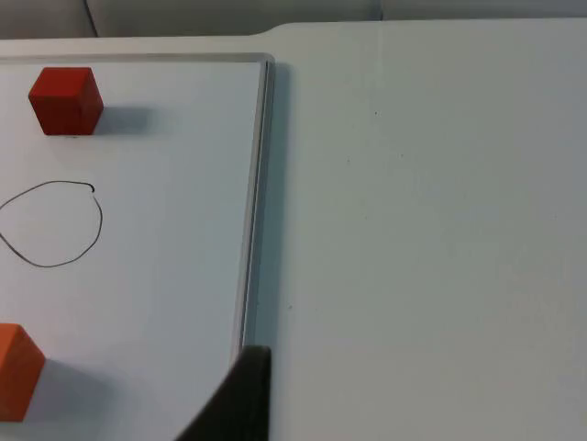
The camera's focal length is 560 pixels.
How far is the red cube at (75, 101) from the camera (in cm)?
55.2
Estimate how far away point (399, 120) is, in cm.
58.6
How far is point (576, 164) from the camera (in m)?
0.532
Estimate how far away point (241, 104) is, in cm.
60.7
